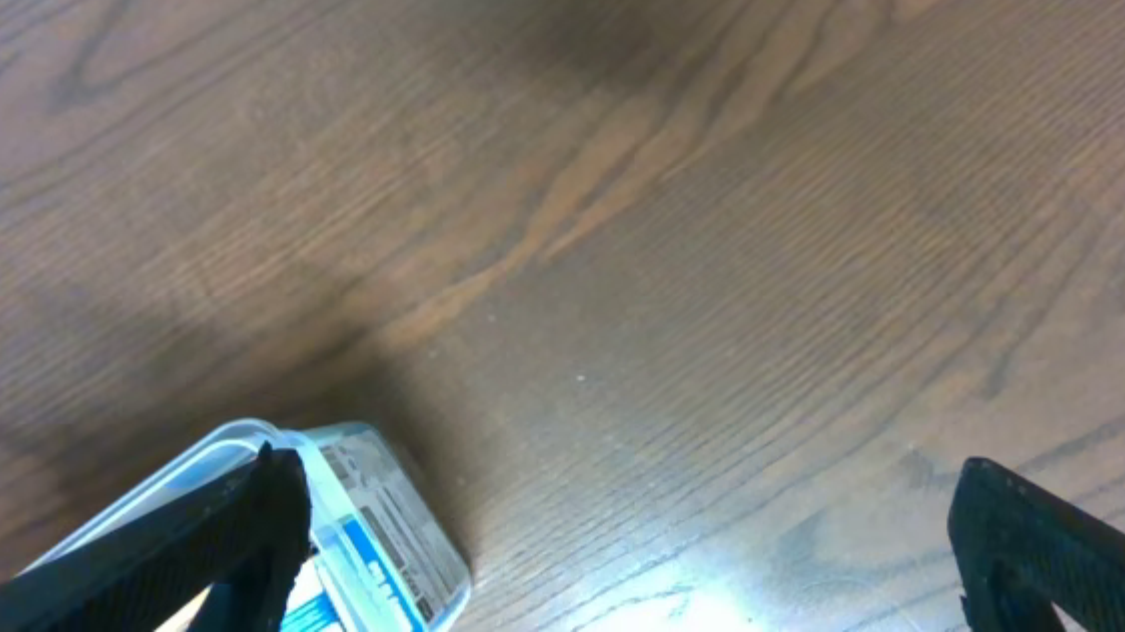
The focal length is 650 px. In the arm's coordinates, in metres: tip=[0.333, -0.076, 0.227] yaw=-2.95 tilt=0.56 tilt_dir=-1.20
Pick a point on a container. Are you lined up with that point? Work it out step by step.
Container: pixel (383, 581)
Where the gripper would land: (683, 394)
Error right in the picture ~ -0.124 m
Error up in the picture ~ -0.076 m
Picture right, in the arm's axes = (cos(yaw), sin(yaw)) = (cos(-2.95), sin(-2.95)) = (-0.982, -0.190)
Picture up, in the arm's axes = (-sin(yaw), cos(yaw)) = (0.190, -0.982)
Move = error right * picture right + error up * picture up = -0.124 * (-0.982, -0.190) + (-0.076) * (0.190, -0.982) = (0.107, 0.098) m
Target = tip + move = (0.333, -0.076) + (0.107, 0.098) = (0.440, 0.022) m
Distance to move = sqrt(0.107**2 + 0.098**2) = 0.145 m
Lined up (within 0.02 m)? 0.145 >= 0.02, so no
